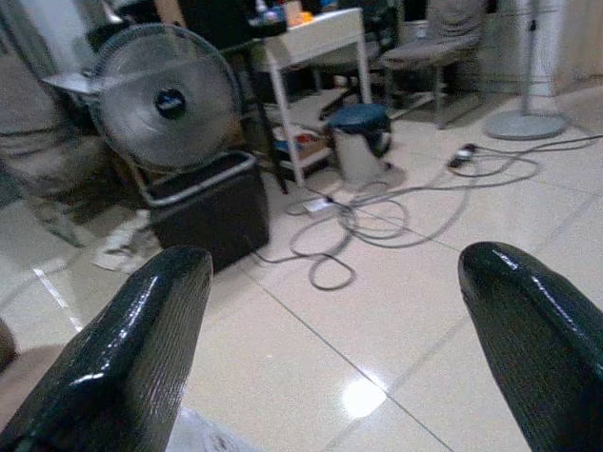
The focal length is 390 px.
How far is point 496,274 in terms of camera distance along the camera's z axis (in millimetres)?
85

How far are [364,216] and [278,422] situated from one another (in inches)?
32.96

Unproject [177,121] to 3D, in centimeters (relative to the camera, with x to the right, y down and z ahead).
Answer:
(-39.0, -33.0, 123.0)

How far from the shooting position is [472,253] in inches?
3.78

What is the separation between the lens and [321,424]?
87.9 centimetres

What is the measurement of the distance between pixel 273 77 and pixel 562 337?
5.377 feet

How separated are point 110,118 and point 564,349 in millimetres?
1320

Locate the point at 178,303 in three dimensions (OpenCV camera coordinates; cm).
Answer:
(-2.5, 1.5, 7.8)

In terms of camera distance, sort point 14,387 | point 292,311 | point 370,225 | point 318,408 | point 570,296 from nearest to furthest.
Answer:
point 570,296, point 14,387, point 318,408, point 292,311, point 370,225

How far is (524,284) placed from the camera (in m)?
0.08

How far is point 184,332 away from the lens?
0.08 m

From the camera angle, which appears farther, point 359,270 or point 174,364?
point 359,270

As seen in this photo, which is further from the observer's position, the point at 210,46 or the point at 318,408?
the point at 210,46

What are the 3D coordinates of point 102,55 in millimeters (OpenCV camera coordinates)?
(-578, -495, 1135)

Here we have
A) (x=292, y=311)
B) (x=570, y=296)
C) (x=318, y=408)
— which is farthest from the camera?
(x=292, y=311)

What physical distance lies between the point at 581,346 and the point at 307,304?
1.15 meters

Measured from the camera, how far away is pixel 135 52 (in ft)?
3.79

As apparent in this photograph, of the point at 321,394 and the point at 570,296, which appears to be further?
the point at 321,394

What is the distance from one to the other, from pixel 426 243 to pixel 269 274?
0.54m

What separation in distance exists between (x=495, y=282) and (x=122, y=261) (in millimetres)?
1710

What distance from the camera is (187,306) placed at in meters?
0.08

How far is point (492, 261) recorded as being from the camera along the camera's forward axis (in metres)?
0.09

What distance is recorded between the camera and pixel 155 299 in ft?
0.23
